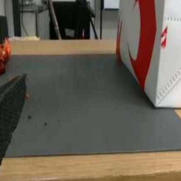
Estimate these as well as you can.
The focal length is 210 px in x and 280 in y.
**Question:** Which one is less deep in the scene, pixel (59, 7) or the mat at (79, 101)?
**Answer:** The mat at (79, 101).

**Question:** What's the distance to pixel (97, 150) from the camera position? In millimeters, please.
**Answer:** 220mm.

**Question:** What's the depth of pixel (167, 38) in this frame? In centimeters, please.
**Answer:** 27.3cm.

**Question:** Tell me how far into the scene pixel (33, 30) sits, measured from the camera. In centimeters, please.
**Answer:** 189.6cm.

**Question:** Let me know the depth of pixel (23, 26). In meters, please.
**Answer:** 1.831m.

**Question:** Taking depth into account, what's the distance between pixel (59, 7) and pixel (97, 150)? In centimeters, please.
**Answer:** 277.5cm.

